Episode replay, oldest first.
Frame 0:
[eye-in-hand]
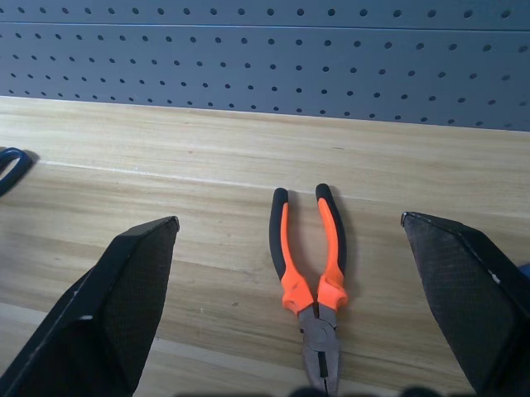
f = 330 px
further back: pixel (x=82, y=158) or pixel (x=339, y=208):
pixel (x=82, y=158)
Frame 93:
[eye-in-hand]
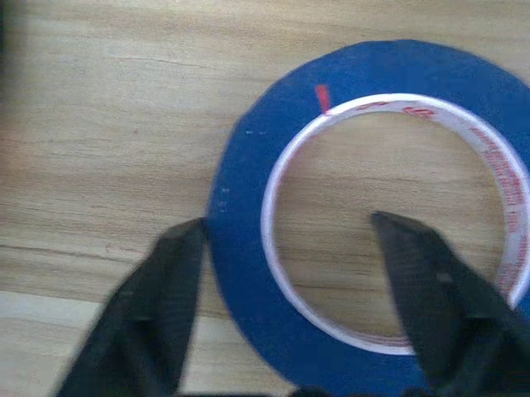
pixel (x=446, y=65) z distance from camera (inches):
4.3
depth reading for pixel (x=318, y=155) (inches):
4.6
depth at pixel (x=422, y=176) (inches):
4.5
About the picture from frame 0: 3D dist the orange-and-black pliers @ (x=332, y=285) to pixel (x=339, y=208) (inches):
2.9
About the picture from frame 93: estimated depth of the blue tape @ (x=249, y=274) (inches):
4.1
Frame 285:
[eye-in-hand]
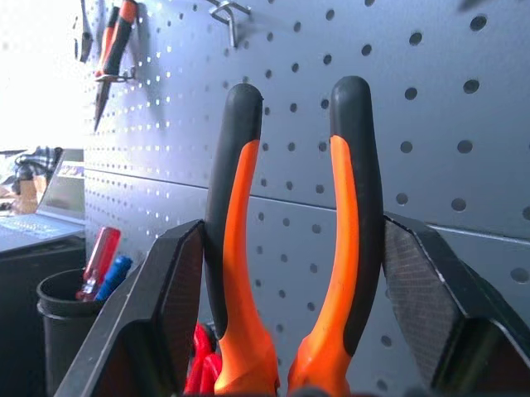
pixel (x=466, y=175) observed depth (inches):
5.4
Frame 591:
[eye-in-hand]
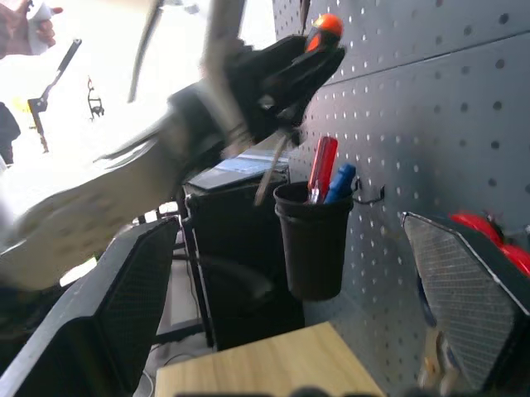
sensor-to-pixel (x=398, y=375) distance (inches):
14.3
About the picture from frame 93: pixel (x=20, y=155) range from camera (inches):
4.8
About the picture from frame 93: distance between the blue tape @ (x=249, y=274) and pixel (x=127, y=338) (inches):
1.8
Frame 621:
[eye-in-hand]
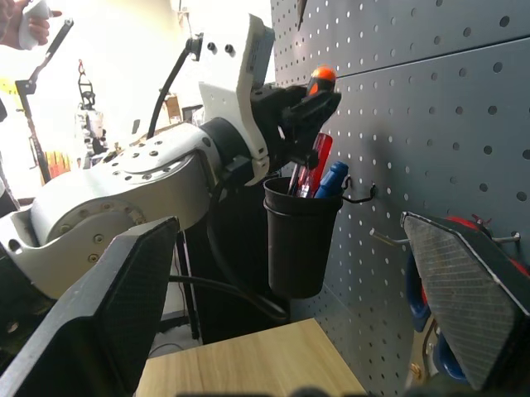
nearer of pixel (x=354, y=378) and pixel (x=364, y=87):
pixel (x=364, y=87)
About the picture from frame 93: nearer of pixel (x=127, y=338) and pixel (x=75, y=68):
pixel (x=127, y=338)
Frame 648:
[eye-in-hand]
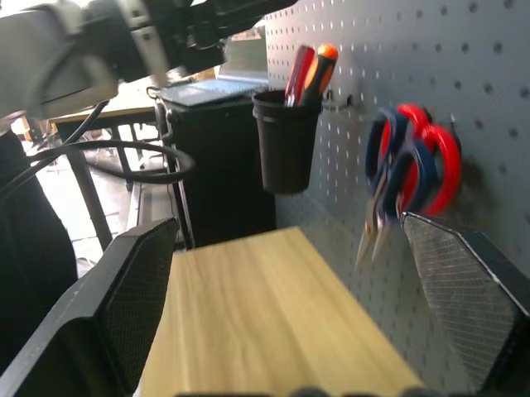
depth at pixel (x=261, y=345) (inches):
15.3
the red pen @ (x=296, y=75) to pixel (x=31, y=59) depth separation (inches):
8.4
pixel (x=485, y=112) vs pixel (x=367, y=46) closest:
pixel (x=485, y=112)
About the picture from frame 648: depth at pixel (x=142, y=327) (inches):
3.0
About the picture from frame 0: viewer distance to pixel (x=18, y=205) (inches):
11.3
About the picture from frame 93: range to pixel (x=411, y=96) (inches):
4.2
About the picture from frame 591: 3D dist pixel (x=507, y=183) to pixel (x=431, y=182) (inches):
2.6
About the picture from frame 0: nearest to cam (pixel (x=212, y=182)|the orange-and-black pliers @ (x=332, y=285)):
orange-and-black pliers @ (x=332, y=285)
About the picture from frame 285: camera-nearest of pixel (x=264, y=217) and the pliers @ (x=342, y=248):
pliers @ (x=342, y=248)
